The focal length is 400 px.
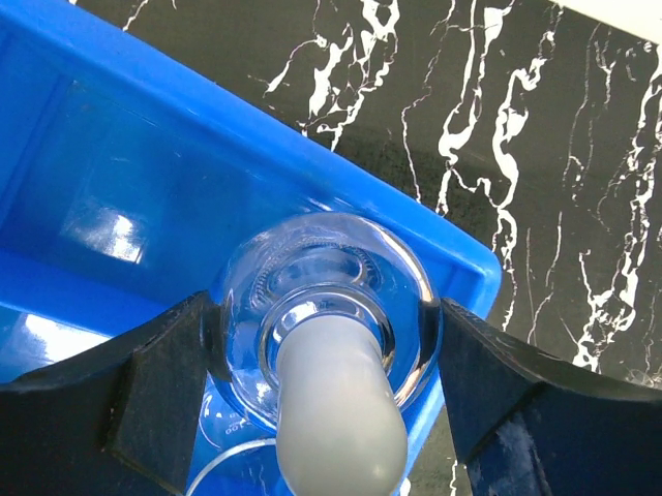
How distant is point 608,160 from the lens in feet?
0.956

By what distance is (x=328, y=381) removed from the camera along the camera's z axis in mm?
84

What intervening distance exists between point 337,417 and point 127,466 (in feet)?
0.145

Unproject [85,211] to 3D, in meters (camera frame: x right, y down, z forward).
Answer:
(-0.115, -0.019, 0.186)

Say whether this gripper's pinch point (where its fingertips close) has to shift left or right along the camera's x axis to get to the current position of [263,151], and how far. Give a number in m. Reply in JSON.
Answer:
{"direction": "left", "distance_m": 0.020}

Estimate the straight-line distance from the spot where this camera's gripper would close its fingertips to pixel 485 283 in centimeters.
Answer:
6.8

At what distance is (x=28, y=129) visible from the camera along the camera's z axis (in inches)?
6.27

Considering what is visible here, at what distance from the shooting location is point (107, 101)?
18.0cm

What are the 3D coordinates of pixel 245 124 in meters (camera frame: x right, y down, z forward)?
(-0.027, -0.040, 0.126)

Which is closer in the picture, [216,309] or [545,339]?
[216,309]

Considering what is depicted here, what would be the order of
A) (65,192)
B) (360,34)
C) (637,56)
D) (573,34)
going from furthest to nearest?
(637,56)
(573,34)
(360,34)
(65,192)

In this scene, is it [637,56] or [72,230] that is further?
[637,56]

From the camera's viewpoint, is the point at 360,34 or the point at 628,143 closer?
the point at 360,34

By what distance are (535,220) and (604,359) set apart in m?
0.146

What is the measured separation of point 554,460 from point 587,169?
0.904ft

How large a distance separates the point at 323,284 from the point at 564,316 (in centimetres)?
26.0

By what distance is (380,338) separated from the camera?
0.390 ft

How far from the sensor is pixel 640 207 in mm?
311

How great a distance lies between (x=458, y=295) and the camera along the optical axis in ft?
0.573

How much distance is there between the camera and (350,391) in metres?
0.082

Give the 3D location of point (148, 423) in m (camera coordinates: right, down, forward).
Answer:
(-0.041, 0.039, 0.090)

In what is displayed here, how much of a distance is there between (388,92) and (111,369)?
0.203m

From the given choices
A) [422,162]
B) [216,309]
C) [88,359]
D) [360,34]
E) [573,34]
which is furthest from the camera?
[573,34]

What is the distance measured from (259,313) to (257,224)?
0.099 meters

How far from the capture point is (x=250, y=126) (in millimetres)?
126

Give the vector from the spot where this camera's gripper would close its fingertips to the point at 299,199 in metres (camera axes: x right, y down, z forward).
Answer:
(-0.016, -0.047, 0.067)

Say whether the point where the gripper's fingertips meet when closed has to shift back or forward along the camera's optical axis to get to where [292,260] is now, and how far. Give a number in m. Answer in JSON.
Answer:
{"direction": "back", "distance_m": 0.027}
